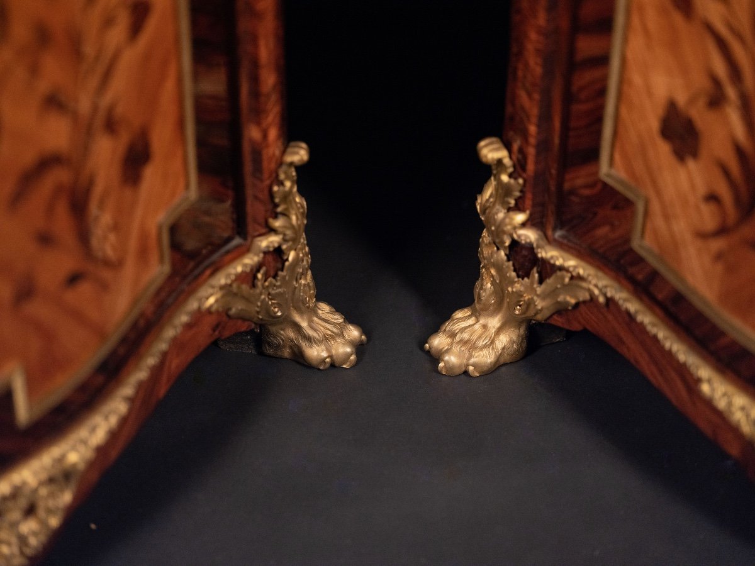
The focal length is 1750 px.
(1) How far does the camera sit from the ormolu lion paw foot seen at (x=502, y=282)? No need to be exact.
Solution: roughly 1.20 metres
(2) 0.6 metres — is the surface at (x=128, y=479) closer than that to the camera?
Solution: no
